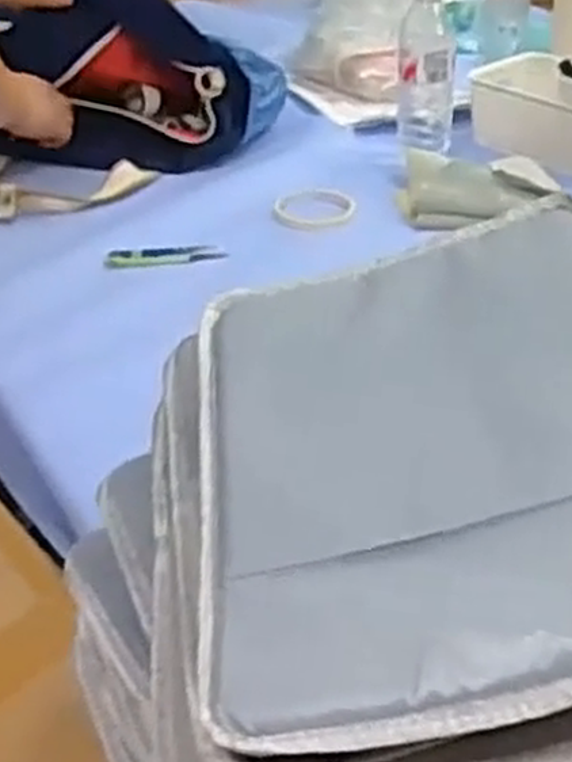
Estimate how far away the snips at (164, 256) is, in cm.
108.8
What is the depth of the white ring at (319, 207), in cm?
119.0
